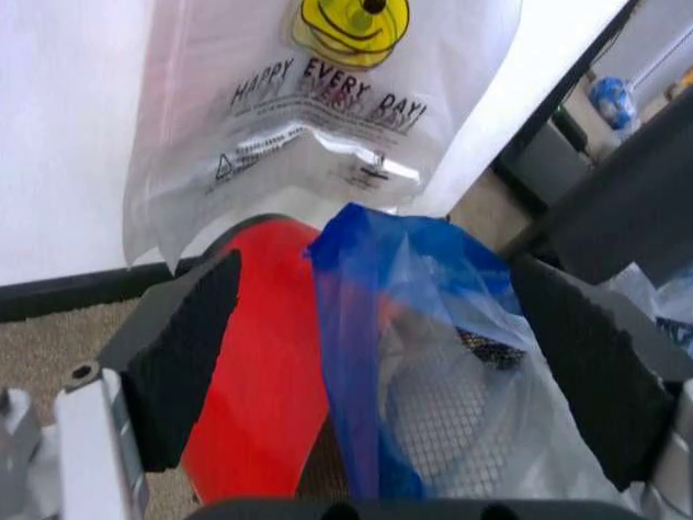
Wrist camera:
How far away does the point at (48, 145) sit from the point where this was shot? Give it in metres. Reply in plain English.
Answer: The distance from the camera to the point at (48, 145) is 0.283 m.
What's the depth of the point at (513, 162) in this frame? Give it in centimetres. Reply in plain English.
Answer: The point at (513, 162) lies at roughly 108.5 cm from the camera.
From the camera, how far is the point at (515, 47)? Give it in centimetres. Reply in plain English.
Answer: The estimated depth of the point at (515, 47) from the camera is 48.1 cm.
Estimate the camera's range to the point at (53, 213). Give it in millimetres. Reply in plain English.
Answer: From the lens, the point at (53, 213) is about 331 mm away.
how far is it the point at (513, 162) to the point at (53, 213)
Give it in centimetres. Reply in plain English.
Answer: The estimated distance from the point at (53, 213) to the point at (513, 162) is 110.8 cm.
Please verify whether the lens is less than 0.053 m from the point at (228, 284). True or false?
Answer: false
